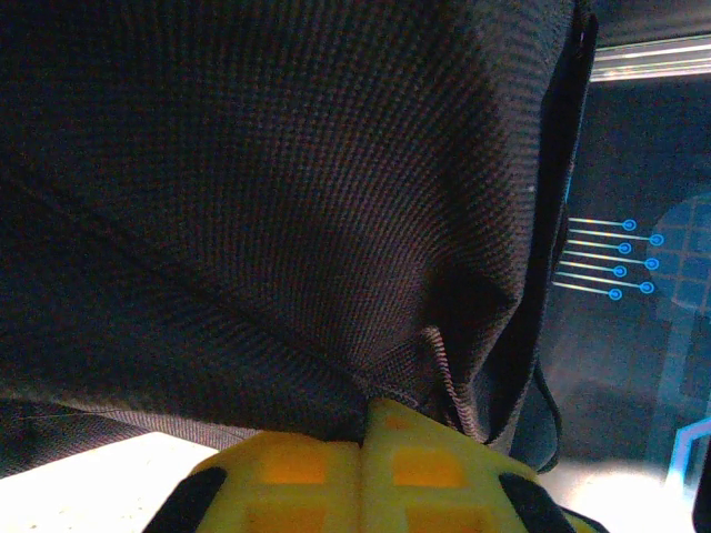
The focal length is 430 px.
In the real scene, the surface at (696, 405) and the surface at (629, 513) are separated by 19 cm, point to point.
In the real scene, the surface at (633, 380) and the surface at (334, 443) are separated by 74 cm, point to point.
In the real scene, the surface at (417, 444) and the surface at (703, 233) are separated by 74 cm, point to point.
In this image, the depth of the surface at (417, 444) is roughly 7 cm.
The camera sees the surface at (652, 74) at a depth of 66 cm.
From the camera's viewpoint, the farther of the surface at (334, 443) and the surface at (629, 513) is the surface at (629, 513).
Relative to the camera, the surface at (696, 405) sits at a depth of 61 cm.
